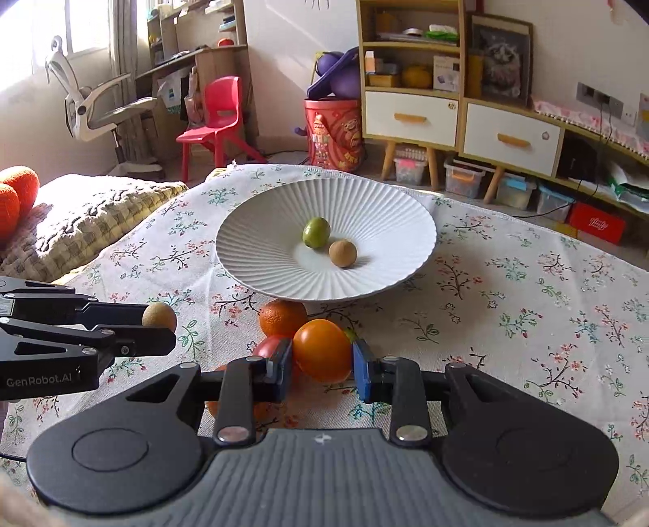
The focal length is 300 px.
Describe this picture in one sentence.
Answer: A black gripper reaches over a floral-patterned cloth with round orange and red fruits and a white fluted plate holding two small fruits, while another gripper at the left holds a small brown fruit in a sunlit room.
Which one is closer to the lens, the spot at (510, 323) or the red bin located at (335, 129), in this image?
Answer: the spot at (510, 323)
For this image, determine the depth of the brown fruit located at (343, 253).
Answer: around 273 millimetres
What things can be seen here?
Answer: Two black grippers, a white plate, several small round fruits, a floral cloth, a red chair, a white office chair, a red bucket, cushions, drawers and plastic storage boxes.
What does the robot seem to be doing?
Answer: It seems to be picking up small fruits and placing them on a plate.
the red chair located at (217, 117) further from lens than the cushion located at (89, 219)
Yes or no?
Answer: yes
